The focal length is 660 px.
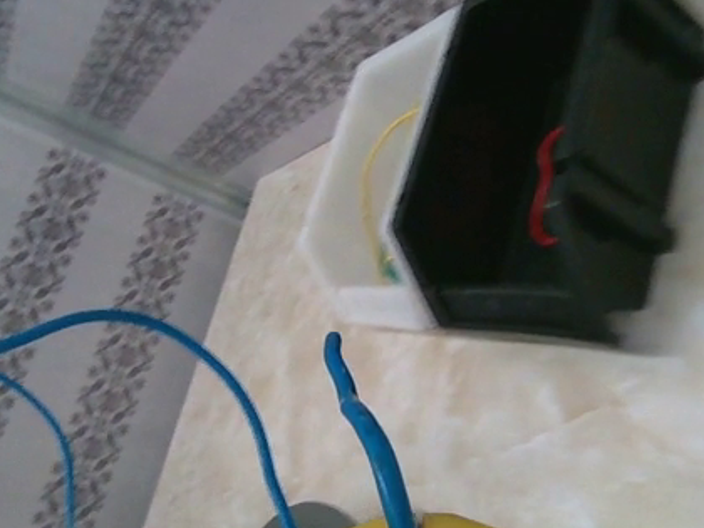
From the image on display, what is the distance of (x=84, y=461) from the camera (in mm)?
829

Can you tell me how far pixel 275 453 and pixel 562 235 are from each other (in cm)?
37.6

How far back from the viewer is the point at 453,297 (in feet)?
1.114

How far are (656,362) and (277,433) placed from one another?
36.4cm

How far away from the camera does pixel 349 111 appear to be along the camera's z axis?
0.471 metres

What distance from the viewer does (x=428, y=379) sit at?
0.406 m

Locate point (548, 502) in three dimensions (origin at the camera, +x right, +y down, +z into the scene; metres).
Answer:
(0.090, 0.109, 0.291)

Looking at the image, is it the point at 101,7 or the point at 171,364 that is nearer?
the point at 101,7

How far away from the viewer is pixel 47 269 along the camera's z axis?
32.83 inches

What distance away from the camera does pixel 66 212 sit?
85.1cm

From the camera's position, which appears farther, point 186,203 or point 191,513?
point 186,203

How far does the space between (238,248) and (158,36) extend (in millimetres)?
300

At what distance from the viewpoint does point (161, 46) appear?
2.084ft

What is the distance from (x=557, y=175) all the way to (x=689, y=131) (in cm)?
9.7

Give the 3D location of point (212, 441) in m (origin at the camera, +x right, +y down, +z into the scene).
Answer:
(-0.144, 0.184, 0.688)

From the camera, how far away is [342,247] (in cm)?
46.3

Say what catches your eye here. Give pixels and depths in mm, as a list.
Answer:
- black bin (626,141): 273 mm
- white bin (351,208): 467 mm

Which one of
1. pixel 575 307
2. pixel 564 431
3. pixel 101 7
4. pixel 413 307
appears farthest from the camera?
pixel 101 7
